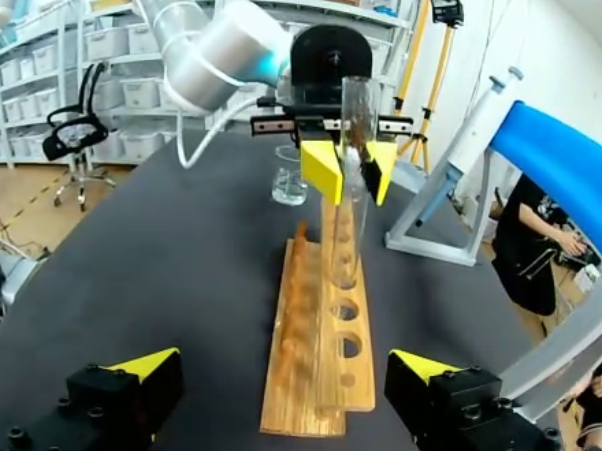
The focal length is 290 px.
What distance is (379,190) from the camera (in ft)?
0.53

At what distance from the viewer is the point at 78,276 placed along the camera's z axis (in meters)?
0.27

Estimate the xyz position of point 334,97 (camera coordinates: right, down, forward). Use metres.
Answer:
(0.029, -0.110, 0.230)

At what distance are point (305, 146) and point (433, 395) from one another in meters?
0.15

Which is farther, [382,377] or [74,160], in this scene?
[74,160]

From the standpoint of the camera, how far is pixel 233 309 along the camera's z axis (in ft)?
0.94

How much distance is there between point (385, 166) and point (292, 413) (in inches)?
7.58

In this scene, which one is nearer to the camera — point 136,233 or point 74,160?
point 136,233

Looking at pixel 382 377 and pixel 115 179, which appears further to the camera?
pixel 115 179

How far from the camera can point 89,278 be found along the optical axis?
275 mm

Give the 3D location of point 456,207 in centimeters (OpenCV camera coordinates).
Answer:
(147.2, -20.2, 246.2)

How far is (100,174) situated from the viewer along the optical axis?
1931 mm

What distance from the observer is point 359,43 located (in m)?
0.20

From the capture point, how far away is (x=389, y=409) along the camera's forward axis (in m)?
0.21

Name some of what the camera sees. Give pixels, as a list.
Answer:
- beaker [290, 176]

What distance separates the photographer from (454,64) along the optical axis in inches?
74.43

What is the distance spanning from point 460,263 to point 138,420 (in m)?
0.47

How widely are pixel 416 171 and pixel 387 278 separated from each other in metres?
0.36
